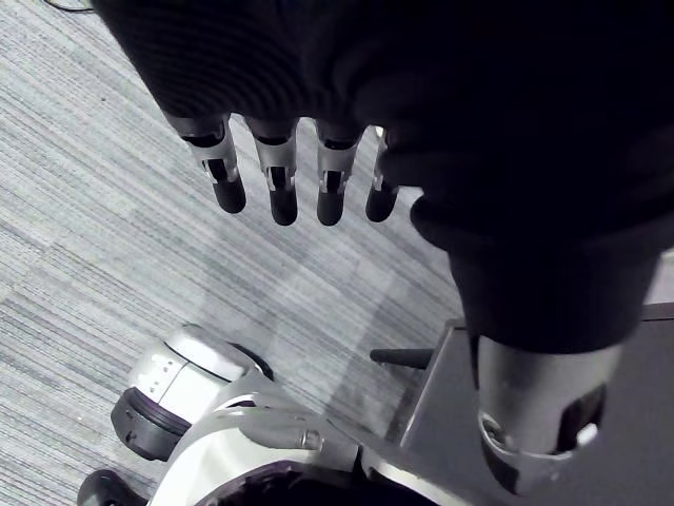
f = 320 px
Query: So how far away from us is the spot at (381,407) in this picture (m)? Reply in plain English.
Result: The camera depth at the spot at (381,407) is 0.72 m.
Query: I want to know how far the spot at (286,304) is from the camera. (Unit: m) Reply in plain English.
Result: The estimated depth of the spot at (286,304) from the camera is 0.66 m.
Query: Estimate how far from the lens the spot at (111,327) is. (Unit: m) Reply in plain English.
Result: The picture puts the spot at (111,327) at a depth of 0.54 m.
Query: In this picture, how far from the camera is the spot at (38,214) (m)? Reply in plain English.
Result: By my estimate, the spot at (38,214) is 0.52 m from the camera.
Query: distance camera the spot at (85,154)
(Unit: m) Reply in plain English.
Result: The camera sees the spot at (85,154) at a depth of 0.56 m.
